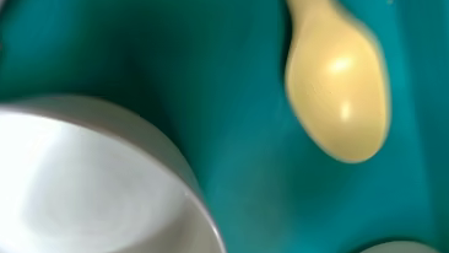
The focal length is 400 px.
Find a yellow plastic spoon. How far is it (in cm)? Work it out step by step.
Pixel: (336, 75)
Edge pixels: (288, 54), (375, 41)
Size in the image = √((375 - 288)² + (54 - 41)²) = 88 px
Physical size ≈ 2.9 cm
Distance = focal length × physical size / size in the image = 400 × 2.9 / 88 = 13.2 cm
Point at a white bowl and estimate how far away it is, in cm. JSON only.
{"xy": [17, 203], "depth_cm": 15.6}
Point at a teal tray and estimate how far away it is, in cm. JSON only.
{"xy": [142, 23], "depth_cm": 13.6}
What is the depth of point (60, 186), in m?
0.154
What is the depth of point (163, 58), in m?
0.142
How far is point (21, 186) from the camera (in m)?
0.152
